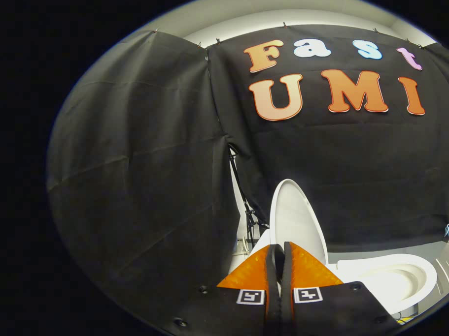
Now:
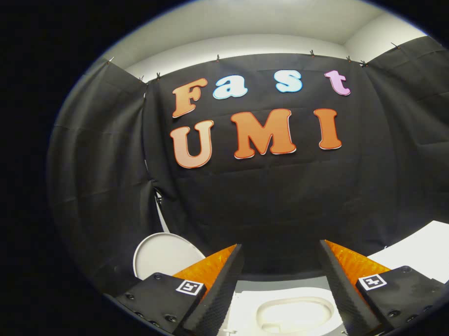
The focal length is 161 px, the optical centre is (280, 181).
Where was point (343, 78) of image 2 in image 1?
[412, 55]
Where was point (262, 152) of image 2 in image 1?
[357, 107]
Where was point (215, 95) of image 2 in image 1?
[296, 53]
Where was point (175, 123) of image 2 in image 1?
[253, 78]
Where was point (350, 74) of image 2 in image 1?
[416, 53]
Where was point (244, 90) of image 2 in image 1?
[327, 51]
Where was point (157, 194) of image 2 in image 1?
[231, 151]
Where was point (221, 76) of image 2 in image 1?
[296, 38]
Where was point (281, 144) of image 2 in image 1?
[374, 103]
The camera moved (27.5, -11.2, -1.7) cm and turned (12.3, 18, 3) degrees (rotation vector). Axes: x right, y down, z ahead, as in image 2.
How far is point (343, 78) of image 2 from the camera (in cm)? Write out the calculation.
Same point in image 1: (412, 55)
Lens distortion: too large to triangulate
Depth: about 106.0 cm
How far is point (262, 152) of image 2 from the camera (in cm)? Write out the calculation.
Same point in image 1: (357, 107)
Lens distortion: too large to triangulate
Depth: about 102.2 cm
